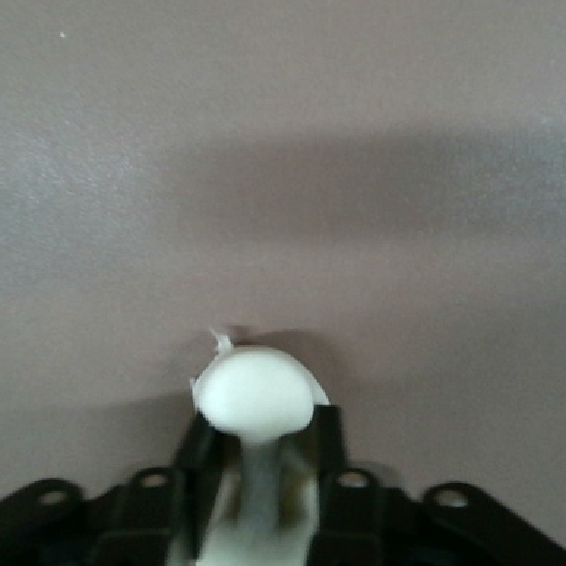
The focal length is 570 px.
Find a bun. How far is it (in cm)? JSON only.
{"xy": [253, 392], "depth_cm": 14.6}
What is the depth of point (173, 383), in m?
0.166
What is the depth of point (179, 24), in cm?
15.6
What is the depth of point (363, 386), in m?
0.168
